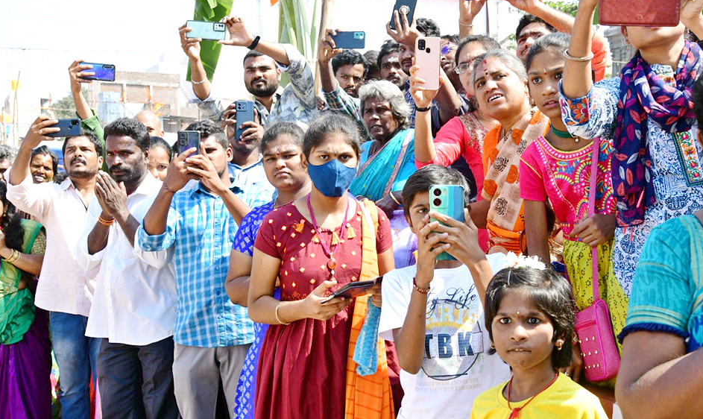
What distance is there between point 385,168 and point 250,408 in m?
1.40

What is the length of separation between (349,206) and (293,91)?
1.92 meters

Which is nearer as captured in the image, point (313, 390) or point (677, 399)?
point (677, 399)

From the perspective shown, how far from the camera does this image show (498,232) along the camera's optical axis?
337 centimetres

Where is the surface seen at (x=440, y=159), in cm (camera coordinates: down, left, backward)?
(-25, -44, -376)

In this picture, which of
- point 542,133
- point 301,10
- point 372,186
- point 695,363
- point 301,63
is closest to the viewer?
point 695,363

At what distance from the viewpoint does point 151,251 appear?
4.34 m

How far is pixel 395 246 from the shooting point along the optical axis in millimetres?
3692

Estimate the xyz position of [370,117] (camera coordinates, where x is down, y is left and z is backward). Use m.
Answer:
(-0.51, -0.11, -4.16)

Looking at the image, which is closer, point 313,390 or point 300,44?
point 313,390

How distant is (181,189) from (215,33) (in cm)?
107

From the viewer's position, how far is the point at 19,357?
538 centimetres

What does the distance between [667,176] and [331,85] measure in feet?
8.65

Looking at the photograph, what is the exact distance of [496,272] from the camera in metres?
2.76

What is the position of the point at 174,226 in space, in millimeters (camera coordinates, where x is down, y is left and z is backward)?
(94, 997, -4314)

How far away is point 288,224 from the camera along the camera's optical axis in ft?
11.2

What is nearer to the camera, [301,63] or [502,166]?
[502,166]

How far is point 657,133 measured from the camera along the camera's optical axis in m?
2.58

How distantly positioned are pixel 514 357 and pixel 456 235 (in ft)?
1.61

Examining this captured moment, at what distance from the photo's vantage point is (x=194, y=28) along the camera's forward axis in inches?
190

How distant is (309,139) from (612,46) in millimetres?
20461

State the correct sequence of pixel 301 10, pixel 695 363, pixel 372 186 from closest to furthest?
pixel 695 363 < pixel 372 186 < pixel 301 10

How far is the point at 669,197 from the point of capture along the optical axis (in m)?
2.56
